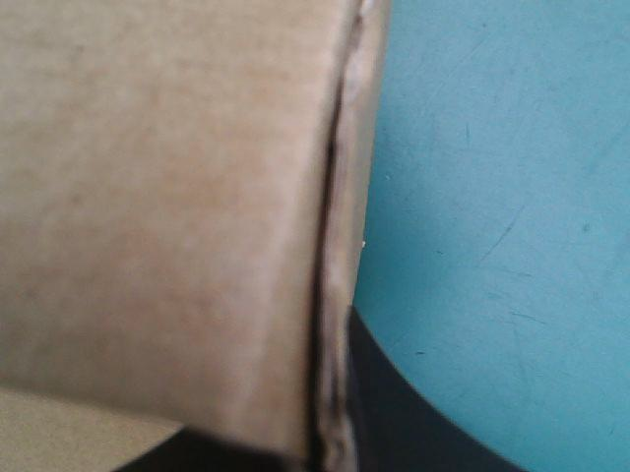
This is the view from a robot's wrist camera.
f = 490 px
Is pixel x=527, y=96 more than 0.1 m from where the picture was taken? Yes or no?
Yes
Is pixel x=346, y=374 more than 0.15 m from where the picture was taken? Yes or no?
No
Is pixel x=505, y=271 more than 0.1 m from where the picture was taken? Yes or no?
Yes
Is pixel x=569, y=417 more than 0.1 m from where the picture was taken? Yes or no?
Yes
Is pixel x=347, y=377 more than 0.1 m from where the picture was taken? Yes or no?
No
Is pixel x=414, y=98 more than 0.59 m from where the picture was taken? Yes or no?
No
